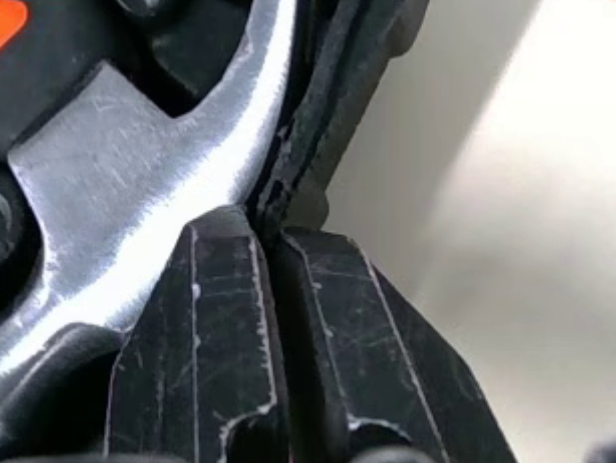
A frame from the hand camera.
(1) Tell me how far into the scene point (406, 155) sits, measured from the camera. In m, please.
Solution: 0.13 m.
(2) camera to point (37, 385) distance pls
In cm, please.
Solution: Close to 11 cm.
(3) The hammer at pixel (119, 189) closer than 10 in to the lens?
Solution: yes
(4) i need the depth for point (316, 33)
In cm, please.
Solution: 12 cm from the camera.
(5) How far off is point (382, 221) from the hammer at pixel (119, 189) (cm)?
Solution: About 4 cm, straight-line.
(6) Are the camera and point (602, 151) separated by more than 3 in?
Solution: yes
